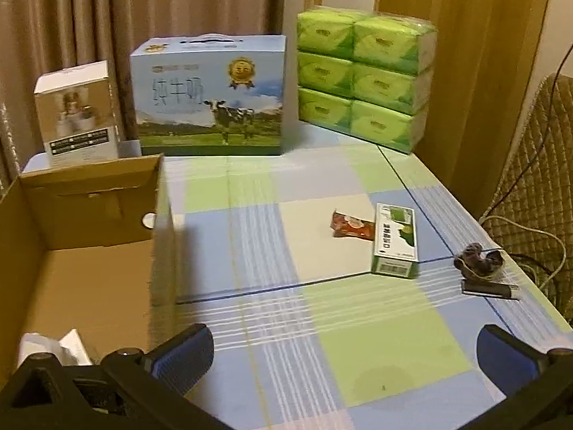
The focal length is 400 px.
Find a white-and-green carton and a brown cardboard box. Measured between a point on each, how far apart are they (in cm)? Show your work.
White-and-green carton: at (394, 258), depth ≈ 50.0 cm
Brown cardboard box: at (66, 253), depth ≈ 46.8 cm
Offset across the image ≈ 45.2 cm
Depth offset = 50.0 - 46.8 = 3.2 cm
Straight-line distance = sqrt(offset across the image^2 + depth offset^2) = sqrt(45.2^2 + 3.2^2) = 45.3 cm
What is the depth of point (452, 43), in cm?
85.6
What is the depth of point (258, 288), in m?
0.479
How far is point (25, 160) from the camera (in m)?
1.293
